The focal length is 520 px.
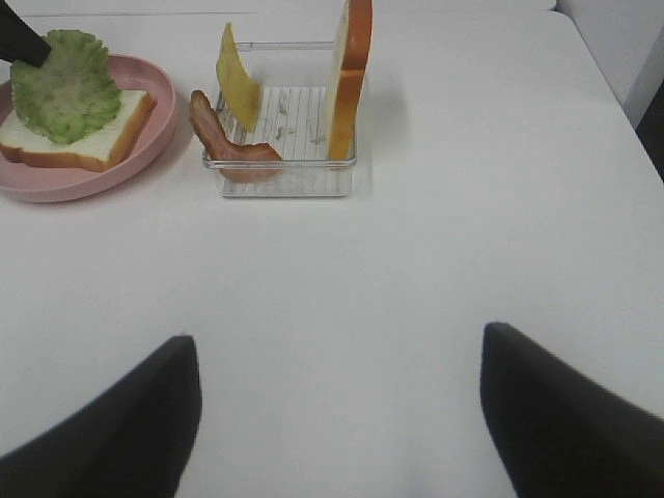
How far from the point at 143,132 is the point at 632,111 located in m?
0.51

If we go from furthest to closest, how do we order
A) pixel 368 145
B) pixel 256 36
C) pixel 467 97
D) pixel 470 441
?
1. pixel 256 36
2. pixel 467 97
3. pixel 368 145
4. pixel 470 441

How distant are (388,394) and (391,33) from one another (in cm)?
45.7

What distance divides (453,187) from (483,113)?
4.47 inches

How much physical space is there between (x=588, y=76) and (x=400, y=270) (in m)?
0.34

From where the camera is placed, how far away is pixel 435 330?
0.38 metres

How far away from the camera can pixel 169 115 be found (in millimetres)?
505

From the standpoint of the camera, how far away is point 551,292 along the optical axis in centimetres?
40.2

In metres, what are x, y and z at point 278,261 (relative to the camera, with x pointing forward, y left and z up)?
(0.428, 0.045, -0.027)

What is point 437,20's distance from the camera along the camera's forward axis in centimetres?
65.7

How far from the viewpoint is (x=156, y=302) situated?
40.7 cm

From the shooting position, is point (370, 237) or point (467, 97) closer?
point (370, 237)

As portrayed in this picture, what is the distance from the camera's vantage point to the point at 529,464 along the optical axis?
97 mm

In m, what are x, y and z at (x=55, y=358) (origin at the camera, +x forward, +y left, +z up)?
(0.379, 0.200, -0.093)

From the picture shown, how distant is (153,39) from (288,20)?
0.17 m

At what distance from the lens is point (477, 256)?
0.42 m

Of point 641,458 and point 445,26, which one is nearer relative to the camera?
point 641,458

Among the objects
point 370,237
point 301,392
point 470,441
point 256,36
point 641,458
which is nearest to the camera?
point 641,458

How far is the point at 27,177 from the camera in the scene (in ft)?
1.61

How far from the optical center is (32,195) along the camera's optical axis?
0.46m

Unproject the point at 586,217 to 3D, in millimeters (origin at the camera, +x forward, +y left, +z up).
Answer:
(448, -218, 11)

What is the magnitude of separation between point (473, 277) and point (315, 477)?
190 mm

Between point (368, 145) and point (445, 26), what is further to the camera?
point (445, 26)
